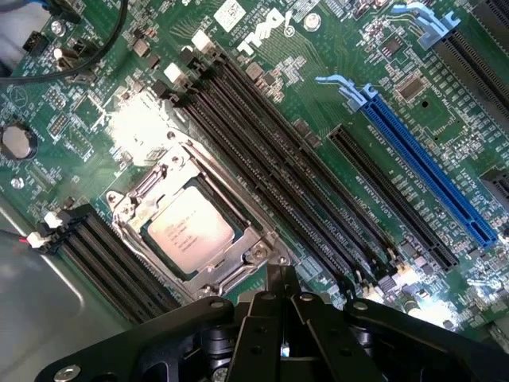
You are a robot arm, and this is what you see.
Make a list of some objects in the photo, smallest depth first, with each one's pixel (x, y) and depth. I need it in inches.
1. green motherboard: [281, 45], 6.1 in
2. silver coin cell battery: [17, 142], 7.6 in

